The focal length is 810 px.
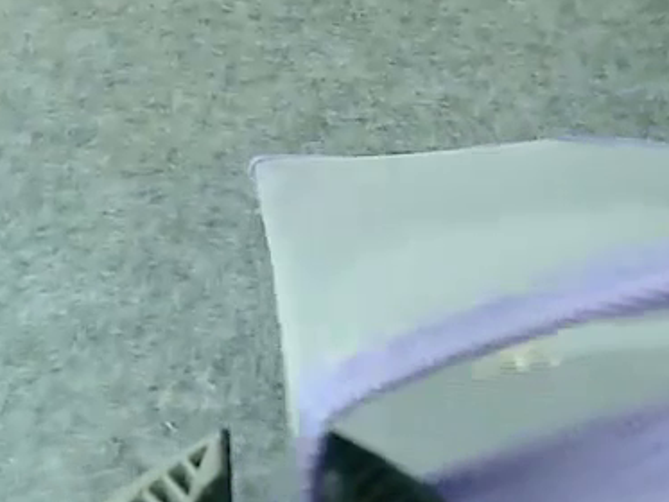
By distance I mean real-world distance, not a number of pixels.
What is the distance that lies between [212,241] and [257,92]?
0.207ft

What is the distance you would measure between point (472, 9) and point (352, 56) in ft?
0.174

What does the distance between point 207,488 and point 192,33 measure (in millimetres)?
227

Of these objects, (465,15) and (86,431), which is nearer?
(86,431)

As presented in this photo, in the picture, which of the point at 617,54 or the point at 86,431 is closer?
the point at 86,431

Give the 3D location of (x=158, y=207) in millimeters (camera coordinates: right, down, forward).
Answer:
(-58, -15, 269)

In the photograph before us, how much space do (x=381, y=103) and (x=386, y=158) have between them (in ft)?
0.074

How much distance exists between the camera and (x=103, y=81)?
0.293m

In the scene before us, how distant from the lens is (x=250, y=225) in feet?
0.892

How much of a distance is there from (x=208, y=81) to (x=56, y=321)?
0.344ft

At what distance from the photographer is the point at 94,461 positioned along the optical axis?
22.9 centimetres

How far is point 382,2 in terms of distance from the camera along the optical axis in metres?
0.322

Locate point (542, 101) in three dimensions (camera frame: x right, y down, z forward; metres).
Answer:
(0.077, -0.055, 0.313)

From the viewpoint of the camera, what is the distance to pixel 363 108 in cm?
30.1

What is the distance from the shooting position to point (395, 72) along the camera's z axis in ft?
1.014

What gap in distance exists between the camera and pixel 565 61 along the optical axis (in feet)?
1.054

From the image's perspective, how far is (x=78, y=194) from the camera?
0.878ft

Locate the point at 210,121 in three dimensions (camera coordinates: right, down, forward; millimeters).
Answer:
(-44, -46, 289)

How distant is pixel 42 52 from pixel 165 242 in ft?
0.300

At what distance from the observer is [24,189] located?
267 millimetres
